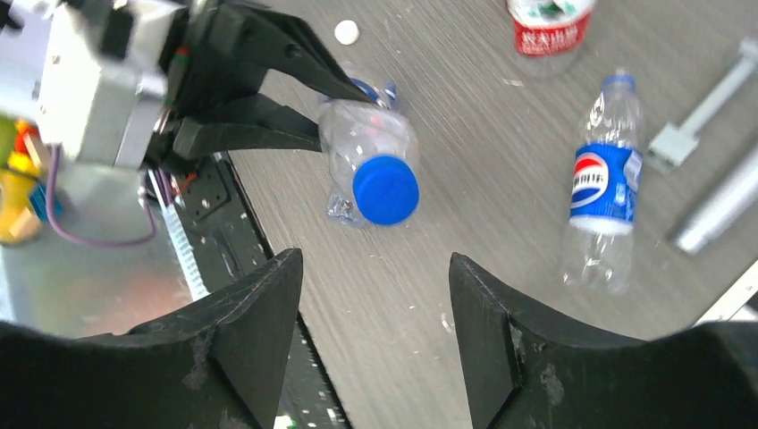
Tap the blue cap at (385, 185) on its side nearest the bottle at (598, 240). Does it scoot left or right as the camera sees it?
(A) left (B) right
(A) left
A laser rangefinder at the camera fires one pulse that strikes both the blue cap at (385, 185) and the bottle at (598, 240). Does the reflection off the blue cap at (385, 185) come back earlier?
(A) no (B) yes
(B) yes
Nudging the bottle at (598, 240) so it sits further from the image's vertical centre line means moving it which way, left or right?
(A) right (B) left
(A) right
